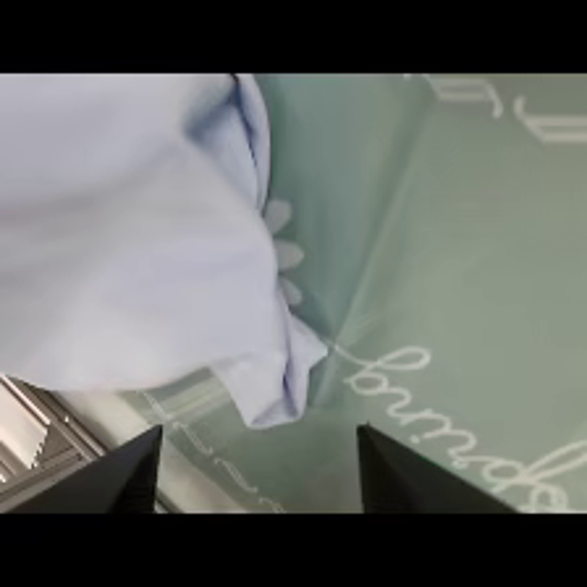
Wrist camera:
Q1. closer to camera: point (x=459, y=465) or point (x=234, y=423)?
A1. point (x=459, y=465)

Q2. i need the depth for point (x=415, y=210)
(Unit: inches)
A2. 8.5 inches

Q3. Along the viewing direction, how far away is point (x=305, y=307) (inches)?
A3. 10.4 inches

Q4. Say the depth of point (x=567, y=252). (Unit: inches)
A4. 7.4 inches

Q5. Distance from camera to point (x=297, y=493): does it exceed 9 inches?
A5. yes

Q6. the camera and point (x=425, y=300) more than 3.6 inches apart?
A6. yes

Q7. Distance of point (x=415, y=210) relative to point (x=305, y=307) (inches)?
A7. 2.7 inches

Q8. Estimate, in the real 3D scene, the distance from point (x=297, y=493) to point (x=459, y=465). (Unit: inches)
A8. 4.0 inches

